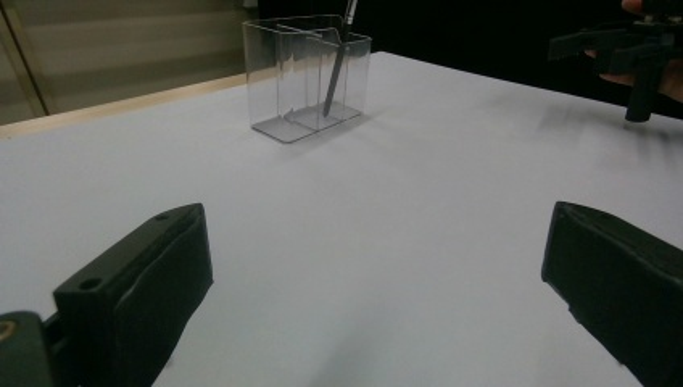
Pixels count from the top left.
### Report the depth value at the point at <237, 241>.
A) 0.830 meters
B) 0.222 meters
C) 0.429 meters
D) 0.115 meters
B)

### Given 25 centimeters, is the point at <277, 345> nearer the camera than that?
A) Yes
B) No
A)

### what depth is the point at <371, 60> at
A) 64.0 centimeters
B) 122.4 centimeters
A)

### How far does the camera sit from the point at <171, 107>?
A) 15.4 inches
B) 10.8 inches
A)

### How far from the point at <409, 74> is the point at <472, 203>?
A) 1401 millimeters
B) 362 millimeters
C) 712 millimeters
B)

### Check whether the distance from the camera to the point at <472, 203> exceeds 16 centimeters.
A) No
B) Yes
B)

